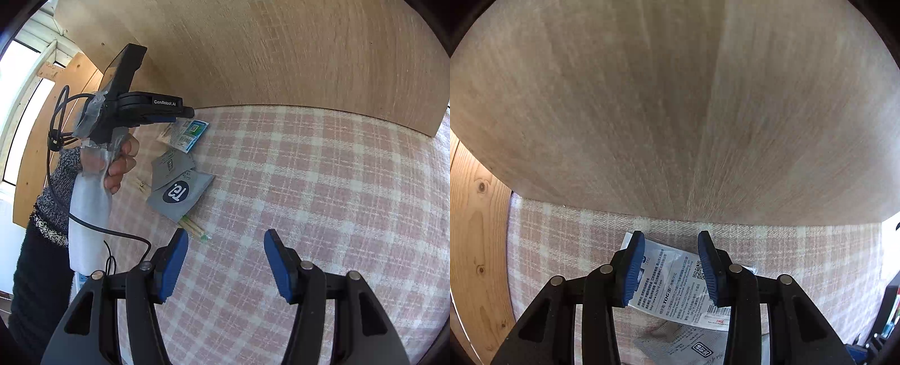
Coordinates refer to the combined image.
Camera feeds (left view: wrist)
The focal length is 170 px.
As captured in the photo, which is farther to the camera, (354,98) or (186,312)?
(186,312)

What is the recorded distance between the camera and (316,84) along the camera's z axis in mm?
138

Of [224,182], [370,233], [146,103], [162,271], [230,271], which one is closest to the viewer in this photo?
[162,271]

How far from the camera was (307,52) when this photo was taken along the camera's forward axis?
110mm

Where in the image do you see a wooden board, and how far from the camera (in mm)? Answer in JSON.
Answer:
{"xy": [281, 50], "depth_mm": 122}

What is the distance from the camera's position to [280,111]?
19.0 cm

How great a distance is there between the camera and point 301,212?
0.150 meters

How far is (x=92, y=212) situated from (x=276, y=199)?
7.72 inches

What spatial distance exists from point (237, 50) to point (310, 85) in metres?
0.084

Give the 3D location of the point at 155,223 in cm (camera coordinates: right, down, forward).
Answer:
(-10.7, 5.6, 24.1)

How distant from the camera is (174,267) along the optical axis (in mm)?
85

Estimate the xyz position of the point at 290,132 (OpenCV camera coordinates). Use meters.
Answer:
(0.072, -0.061, 0.177)

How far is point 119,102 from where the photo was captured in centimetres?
12.8

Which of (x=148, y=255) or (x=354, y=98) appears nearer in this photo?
(x=354, y=98)

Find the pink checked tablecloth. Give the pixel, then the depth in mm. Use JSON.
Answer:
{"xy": [324, 196], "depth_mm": 143}

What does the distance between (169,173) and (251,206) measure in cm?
12.3

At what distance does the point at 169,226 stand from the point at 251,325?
16.5cm

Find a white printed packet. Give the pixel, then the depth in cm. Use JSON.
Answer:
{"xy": [187, 135], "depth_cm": 24.3}

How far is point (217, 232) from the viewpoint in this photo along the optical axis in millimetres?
188

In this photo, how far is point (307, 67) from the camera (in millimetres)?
126
